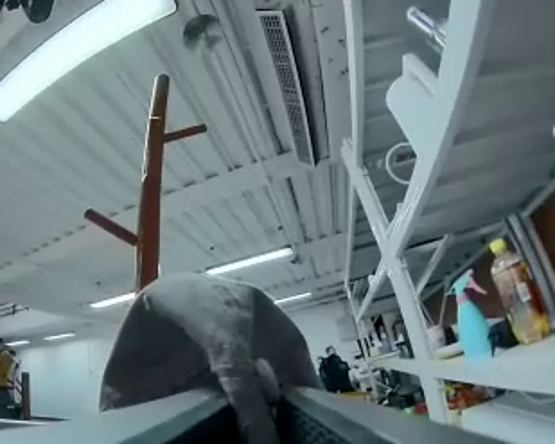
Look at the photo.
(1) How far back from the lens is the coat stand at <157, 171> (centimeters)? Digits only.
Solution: 39.9
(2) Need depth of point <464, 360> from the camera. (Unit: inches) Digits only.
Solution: 20.7
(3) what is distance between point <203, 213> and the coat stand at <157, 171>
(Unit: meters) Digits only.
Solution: 2.733
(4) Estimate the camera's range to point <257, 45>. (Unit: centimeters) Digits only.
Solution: 162.3
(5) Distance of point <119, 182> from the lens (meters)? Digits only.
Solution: 2.347
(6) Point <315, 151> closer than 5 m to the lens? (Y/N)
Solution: Y
